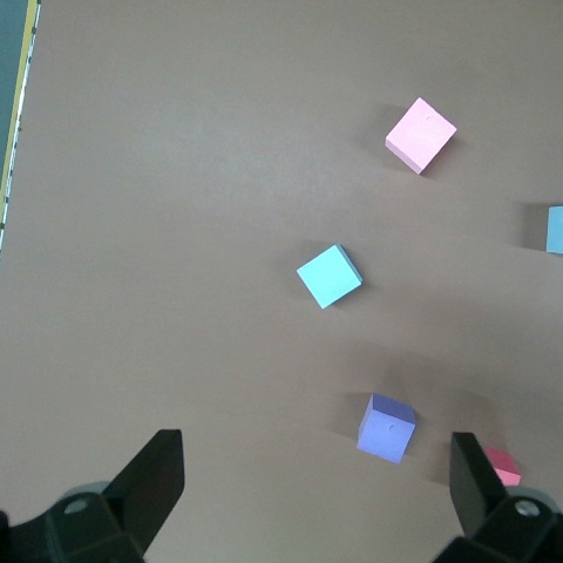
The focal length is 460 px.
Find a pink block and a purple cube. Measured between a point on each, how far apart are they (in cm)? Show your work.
Pink block: pixel (418, 137), depth ≈ 55.0 cm
Purple cube: pixel (386, 428), depth ≈ 59.9 cm
Gap in the image plane ≈ 36.9 cm
Depth gap = 59.9 - 55.0 = 4.9 cm
Distance = √(gap in the image plane² + depth gap²) = √(36.9² + 4.9²) = 37.2 cm
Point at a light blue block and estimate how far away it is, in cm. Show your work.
Pixel: (330, 275)
Edge pixels: (309, 290), (351, 262)
Span in pixels = √((351 - 309)² + (290 - 262)²) = 50 px
Real span ≈ 6.4 cm
Distance = focal length × real span / span in pixels = 460 × 6.4 / 50 = 58.9 cm
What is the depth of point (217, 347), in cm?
66.3
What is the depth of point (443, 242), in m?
0.62
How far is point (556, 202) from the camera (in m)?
0.60
